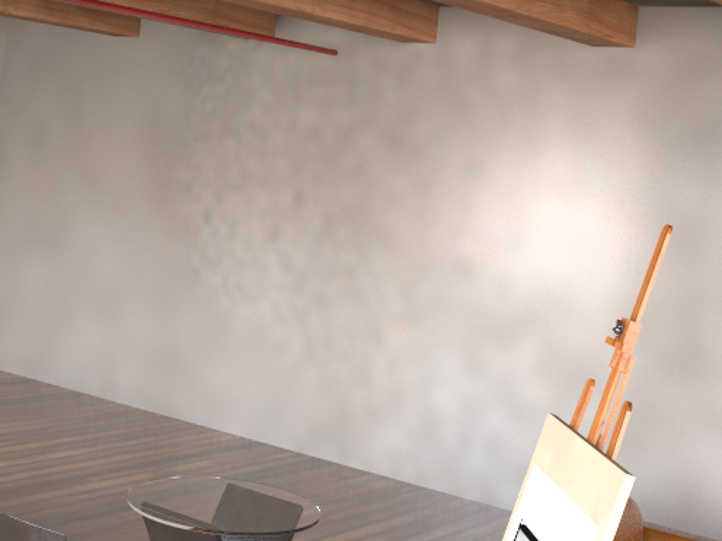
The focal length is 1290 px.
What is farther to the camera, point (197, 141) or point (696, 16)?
point (197, 141)

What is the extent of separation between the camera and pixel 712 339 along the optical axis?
8238 millimetres

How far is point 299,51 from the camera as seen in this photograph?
9900 mm

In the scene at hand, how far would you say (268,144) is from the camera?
397 inches

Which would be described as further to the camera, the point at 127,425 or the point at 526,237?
the point at 127,425

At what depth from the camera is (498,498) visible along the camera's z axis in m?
9.06

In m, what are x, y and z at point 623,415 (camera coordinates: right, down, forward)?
(0.64, 0.35, 3.36)

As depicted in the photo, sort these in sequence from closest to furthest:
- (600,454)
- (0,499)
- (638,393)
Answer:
(600,454) → (0,499) → (638,393)

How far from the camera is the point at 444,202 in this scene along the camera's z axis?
9.23 metres

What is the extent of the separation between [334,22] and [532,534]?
530 centimetres

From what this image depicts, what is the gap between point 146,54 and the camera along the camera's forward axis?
1079 cm

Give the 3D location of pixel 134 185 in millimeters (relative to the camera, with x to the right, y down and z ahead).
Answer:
(-1925, -715, 10878)

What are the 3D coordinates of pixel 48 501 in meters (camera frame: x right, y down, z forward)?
(-1.90, 1.40, 7.90)

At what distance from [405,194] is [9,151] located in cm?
433

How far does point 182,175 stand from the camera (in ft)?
34.7

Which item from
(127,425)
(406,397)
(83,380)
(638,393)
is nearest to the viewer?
(638,393)

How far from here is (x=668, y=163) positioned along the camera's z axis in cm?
835

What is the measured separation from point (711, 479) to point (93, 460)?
4.01 metres

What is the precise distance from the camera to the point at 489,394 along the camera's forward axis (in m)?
9.08

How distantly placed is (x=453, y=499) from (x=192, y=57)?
4086 millimetres

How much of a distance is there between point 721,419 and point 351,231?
9.50 ft

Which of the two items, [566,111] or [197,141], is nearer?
[566,111]

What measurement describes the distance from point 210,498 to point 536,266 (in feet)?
14.3
